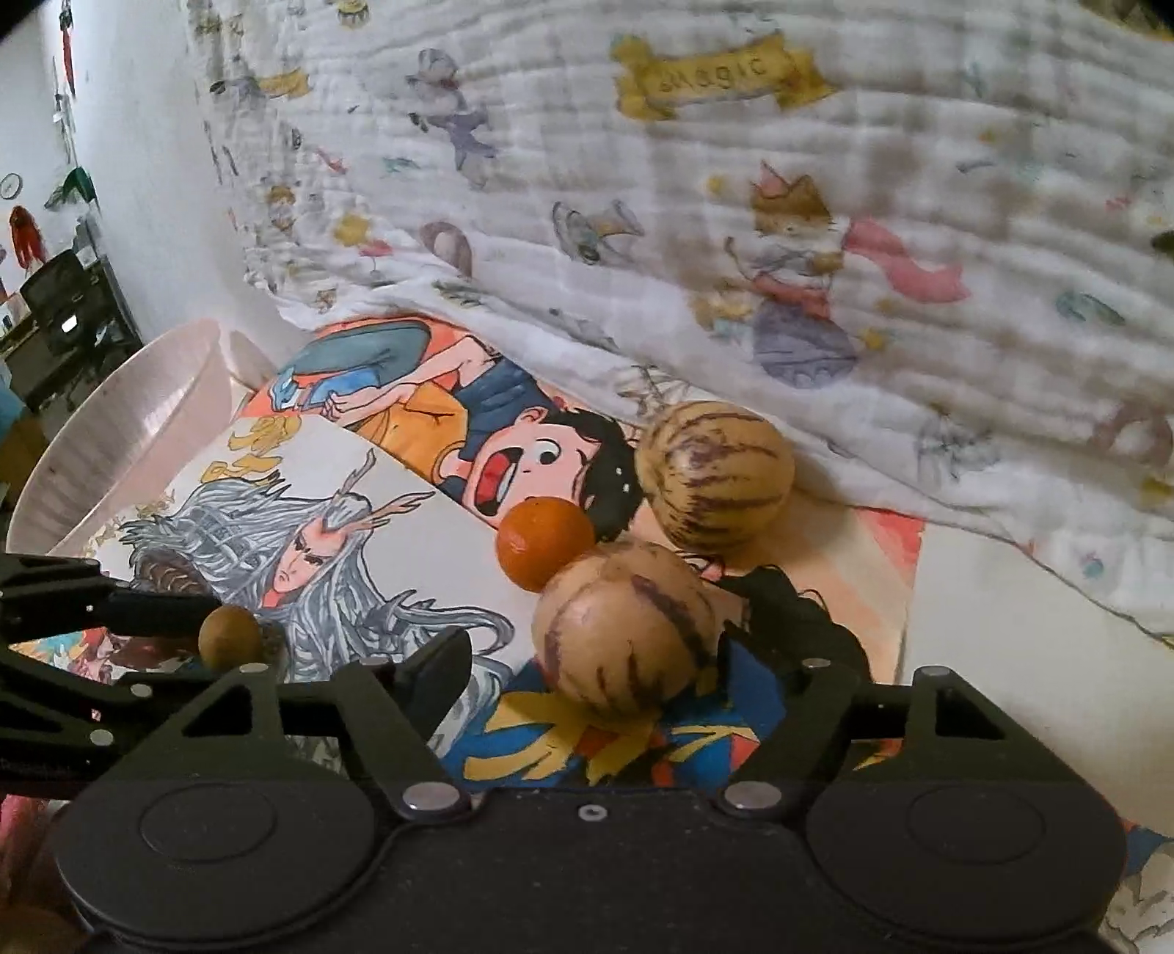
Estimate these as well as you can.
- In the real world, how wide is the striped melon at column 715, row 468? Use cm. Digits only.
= 5.1
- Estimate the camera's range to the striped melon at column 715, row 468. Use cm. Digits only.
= 16.6
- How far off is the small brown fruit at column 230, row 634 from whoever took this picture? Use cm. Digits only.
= 16.9
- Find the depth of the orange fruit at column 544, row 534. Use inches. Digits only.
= 7.1
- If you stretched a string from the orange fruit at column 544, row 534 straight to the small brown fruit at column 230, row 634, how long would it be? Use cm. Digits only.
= 12.7
